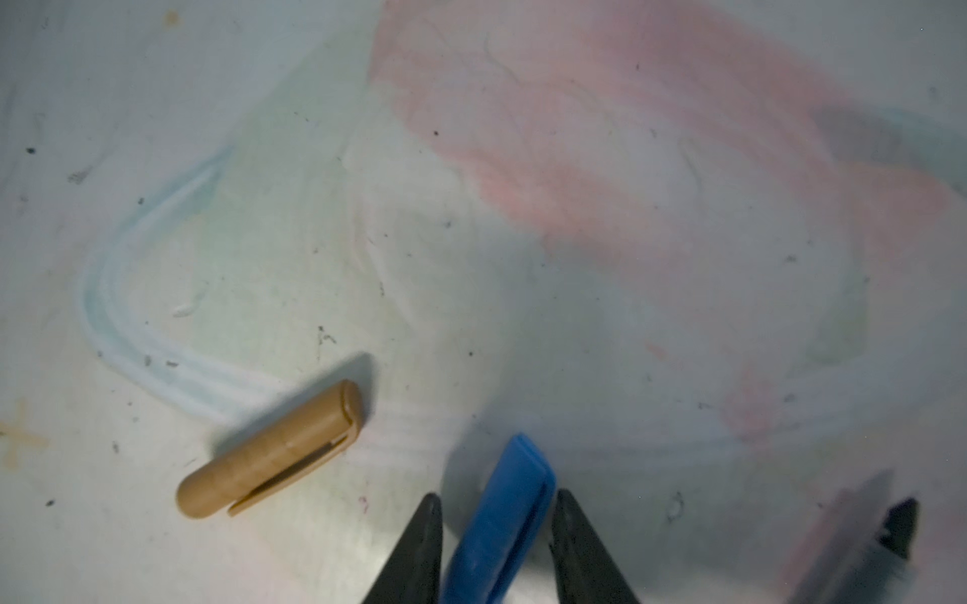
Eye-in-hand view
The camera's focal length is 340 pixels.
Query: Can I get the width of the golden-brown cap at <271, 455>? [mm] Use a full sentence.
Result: Width-wise, the golden-brown cap at <271, 455> comes in at 17 millimeters.
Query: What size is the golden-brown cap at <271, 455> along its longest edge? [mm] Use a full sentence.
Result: The span of the golden-brown cap at <271, 455> along its longest direction is 59 millimeters.
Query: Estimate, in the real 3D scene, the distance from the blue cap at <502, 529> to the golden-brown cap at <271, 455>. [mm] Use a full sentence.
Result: The blue cap at <502, 529> and the golden-brown cap at <271, 455> sit about 67 millimeters from each other.
